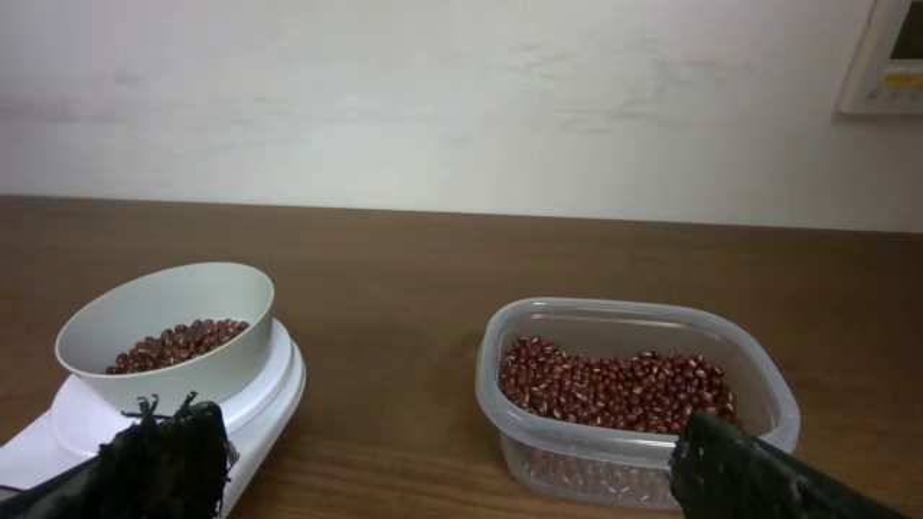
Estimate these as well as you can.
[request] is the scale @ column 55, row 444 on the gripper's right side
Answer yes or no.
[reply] No.
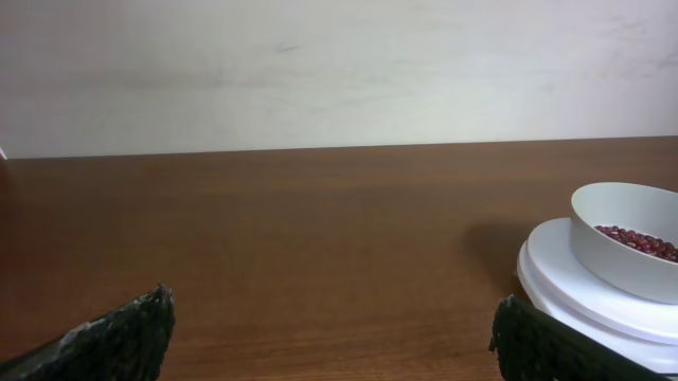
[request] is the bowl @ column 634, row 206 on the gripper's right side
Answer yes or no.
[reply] Yes.
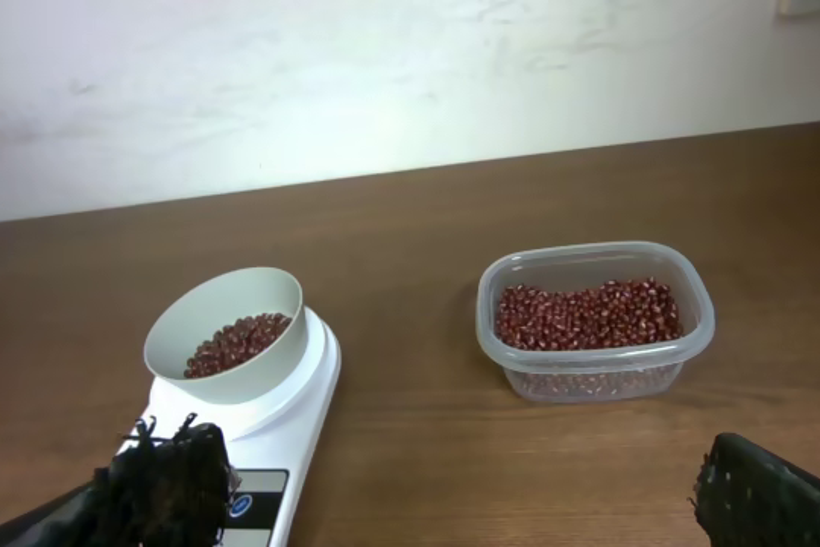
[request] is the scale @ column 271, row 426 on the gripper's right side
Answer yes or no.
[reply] No.
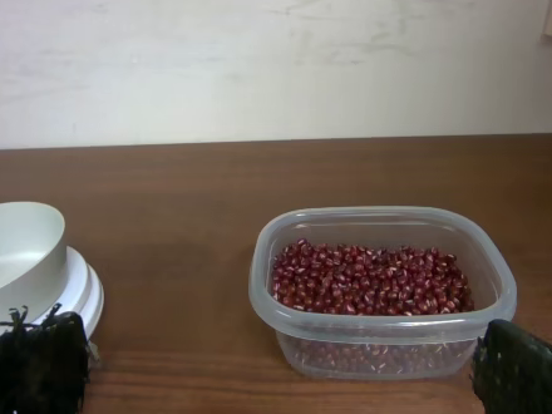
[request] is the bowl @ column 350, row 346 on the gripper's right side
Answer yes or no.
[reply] Yes.
